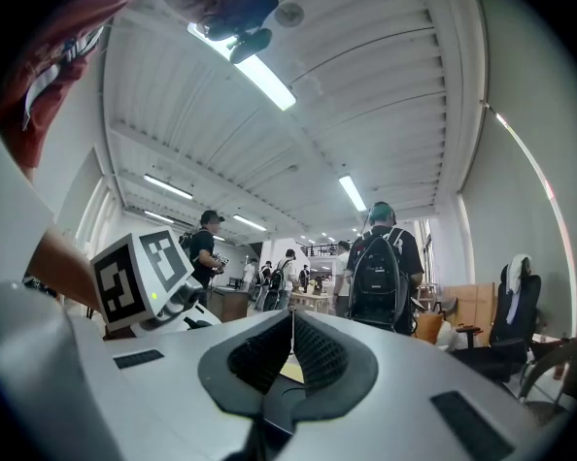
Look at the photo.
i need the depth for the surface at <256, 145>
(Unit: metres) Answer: 2.276 m
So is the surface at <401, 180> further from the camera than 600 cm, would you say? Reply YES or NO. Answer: NO
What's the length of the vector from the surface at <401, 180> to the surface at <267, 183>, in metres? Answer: 2.890 m
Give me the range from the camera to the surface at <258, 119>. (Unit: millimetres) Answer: 1823 mm
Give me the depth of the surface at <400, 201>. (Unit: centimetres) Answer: 305.0 cm
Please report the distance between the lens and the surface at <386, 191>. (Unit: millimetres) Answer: 2862 mm
